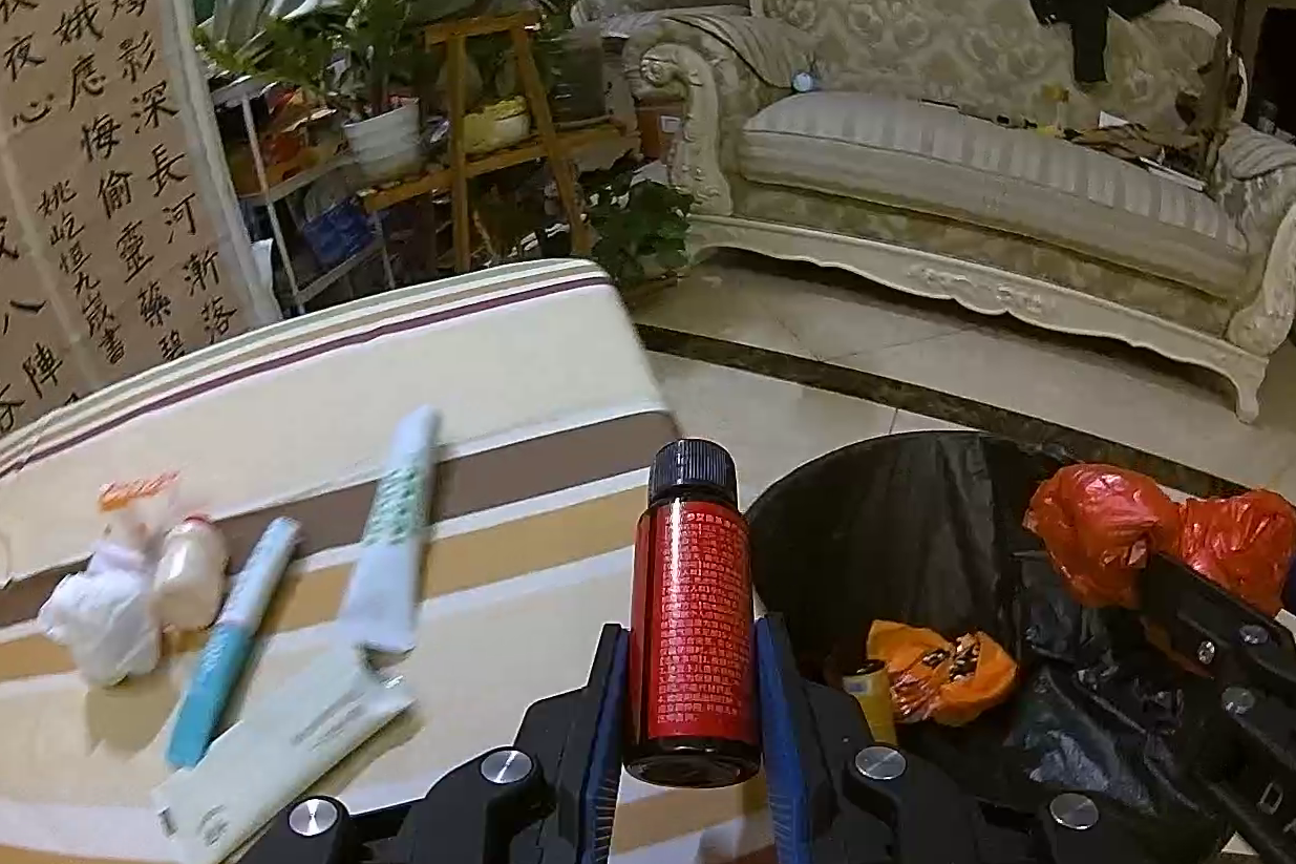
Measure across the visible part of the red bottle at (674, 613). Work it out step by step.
Physical size ≈ 2.2 cm
Endpoints: (630, 616), (752, 610)
Size in pixels = √((752 − 630)² + (616 − 610)²) = 122 px
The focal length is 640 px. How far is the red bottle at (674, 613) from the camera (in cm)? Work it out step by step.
Depth = focal length × physical size / size in pixels = 640 × 2.2 / 122 = 11.5 cm
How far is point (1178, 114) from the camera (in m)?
1.233
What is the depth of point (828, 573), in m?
0.333
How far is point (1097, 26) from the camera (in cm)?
119.4
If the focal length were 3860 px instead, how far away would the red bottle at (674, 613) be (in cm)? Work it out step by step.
Depth = focal length × physical size / size in pixels = 3860 × 2.2 / 122 = 69.6 cm
